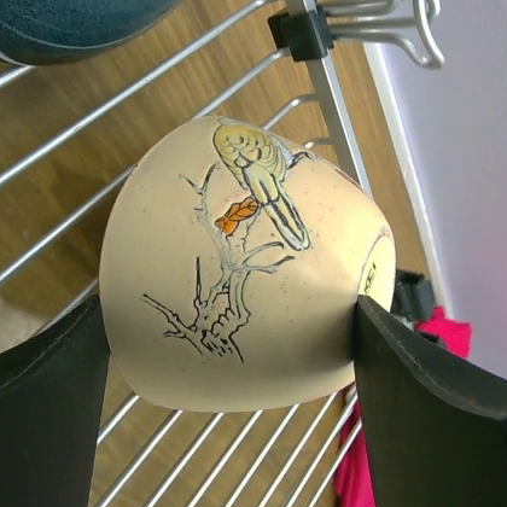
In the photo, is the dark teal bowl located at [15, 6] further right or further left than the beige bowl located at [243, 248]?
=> left
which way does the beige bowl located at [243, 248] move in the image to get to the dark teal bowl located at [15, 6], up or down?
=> up
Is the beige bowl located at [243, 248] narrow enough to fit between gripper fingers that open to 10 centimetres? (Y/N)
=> Y.
